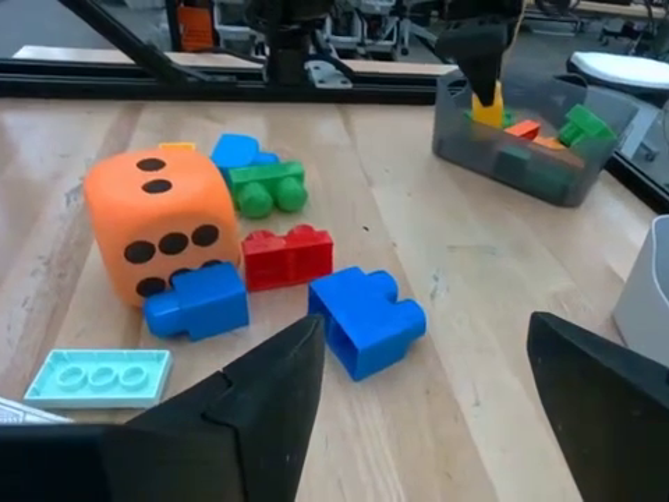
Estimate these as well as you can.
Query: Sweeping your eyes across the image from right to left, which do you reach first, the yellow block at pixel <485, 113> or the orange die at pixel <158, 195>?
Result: the yellow block
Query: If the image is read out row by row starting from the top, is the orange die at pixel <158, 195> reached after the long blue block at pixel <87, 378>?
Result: no
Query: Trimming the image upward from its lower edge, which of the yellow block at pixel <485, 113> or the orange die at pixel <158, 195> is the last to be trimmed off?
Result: the yellow block
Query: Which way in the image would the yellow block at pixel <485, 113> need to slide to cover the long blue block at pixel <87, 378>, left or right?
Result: left
